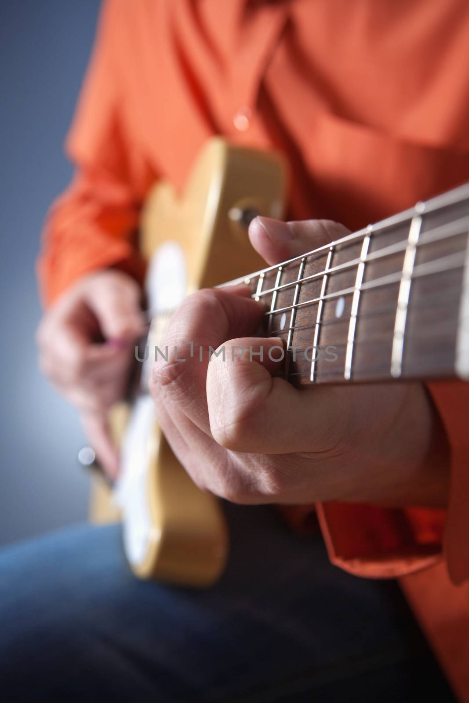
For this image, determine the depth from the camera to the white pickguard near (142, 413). approx. 57.1 cm
